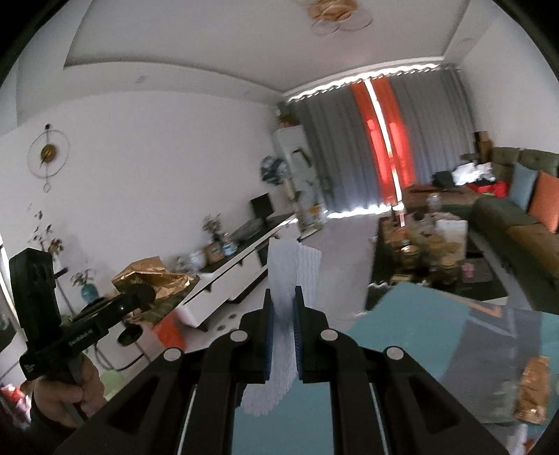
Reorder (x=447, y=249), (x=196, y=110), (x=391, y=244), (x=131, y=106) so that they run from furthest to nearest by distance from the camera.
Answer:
(x=196, y=110) → (x=131, y=106) → (x=391, y=244) → (x=447, y=249)

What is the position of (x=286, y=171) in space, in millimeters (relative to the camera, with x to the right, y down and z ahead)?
(71, -1116, 3229)

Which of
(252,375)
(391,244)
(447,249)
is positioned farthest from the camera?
(391,244)

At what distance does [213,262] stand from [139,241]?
2.455ft

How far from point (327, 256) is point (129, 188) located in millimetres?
2195

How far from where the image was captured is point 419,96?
7.532ft

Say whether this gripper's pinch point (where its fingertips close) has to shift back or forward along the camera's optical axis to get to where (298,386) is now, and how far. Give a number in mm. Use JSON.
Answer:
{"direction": "forward", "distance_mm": 134}

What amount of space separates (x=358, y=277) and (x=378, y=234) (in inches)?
21.14

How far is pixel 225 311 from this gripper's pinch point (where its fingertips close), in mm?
1951

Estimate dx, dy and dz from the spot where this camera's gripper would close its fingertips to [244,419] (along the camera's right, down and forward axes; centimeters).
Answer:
(-5.4, 20.8, 9.3)

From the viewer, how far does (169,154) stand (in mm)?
1862

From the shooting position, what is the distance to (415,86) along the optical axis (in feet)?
7.36

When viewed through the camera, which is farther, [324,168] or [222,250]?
[324,168]

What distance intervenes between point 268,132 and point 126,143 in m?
2.44

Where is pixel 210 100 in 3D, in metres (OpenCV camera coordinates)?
(-0.950, -1.898, 2.292)

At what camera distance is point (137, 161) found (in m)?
1.57

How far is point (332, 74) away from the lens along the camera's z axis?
259.4 cm

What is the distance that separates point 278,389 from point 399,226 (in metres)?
1.46

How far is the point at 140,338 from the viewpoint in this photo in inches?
56.58

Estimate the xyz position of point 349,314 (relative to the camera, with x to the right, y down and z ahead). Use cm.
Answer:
(47.8, 50.4, 142.5)

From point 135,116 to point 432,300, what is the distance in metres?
2.48

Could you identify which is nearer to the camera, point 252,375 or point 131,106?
point 252,375

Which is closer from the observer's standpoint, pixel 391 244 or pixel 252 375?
pixel 252 375

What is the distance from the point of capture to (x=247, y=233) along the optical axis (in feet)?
8.23

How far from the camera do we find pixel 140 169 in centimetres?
160.0

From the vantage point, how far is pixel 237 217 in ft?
8.66

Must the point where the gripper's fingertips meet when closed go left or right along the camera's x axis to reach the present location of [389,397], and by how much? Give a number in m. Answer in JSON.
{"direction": "right", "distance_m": 0.034}
